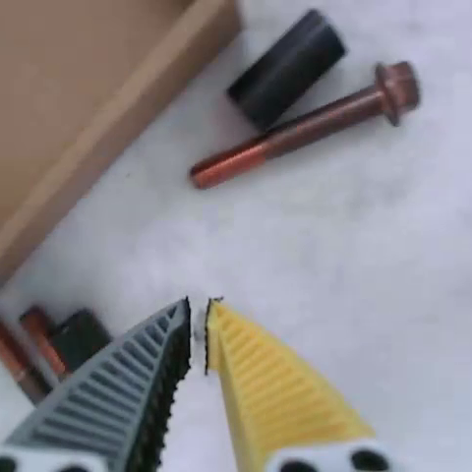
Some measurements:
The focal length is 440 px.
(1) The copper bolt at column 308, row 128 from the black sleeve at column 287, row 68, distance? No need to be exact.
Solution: 2 centimetres
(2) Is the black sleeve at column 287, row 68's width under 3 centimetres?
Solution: Yes
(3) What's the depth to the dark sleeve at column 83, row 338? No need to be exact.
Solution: 18 centimetres
